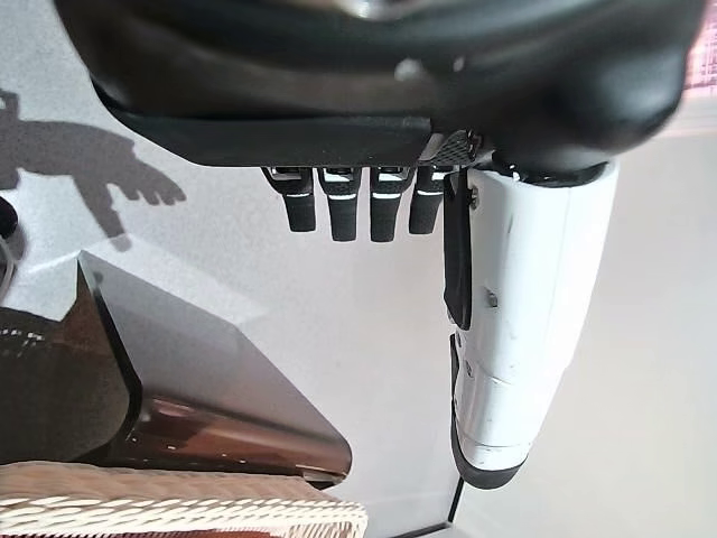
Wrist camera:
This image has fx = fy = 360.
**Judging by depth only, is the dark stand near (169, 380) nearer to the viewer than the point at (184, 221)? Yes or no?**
Yes.

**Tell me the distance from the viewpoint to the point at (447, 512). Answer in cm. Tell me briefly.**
148 centimeters.

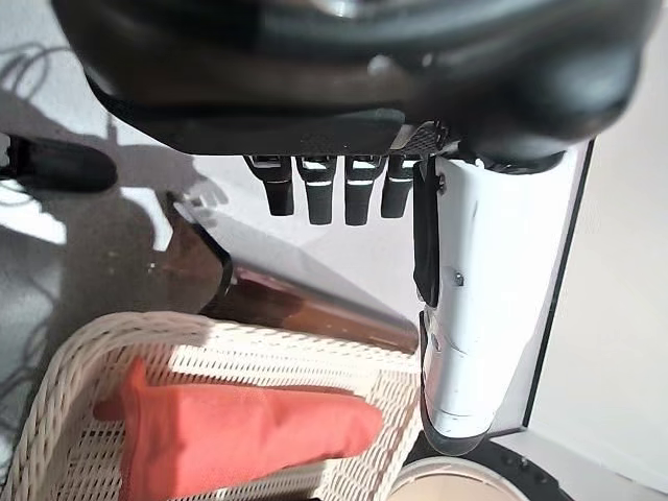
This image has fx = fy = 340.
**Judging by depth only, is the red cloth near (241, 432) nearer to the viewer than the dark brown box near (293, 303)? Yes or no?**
Yes.

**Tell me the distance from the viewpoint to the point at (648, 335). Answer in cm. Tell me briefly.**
118 centimeters.

